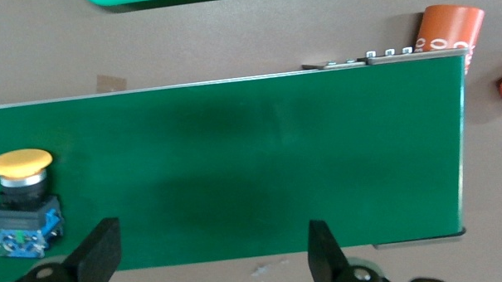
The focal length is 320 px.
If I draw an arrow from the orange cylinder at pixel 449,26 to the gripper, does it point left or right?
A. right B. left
B.
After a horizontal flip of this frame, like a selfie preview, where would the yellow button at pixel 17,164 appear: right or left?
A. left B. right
B.
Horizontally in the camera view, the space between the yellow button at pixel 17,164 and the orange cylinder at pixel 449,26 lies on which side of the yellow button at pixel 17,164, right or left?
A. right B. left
A.
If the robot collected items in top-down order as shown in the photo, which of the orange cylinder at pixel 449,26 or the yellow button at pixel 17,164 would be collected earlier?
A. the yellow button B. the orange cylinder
B.
